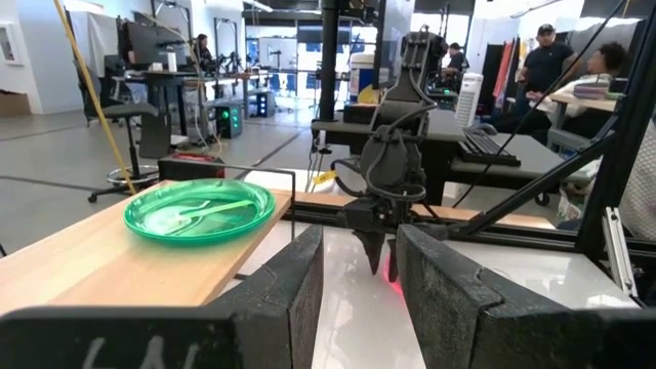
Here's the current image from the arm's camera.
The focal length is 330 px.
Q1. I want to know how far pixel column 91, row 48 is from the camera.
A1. 4279 mm

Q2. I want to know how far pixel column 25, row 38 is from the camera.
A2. 4185 mm

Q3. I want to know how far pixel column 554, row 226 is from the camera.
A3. 719 mm

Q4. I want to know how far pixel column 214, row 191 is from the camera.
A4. 414 mm

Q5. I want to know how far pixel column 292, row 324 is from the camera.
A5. 62 mm

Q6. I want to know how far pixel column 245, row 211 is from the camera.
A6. 378 mm

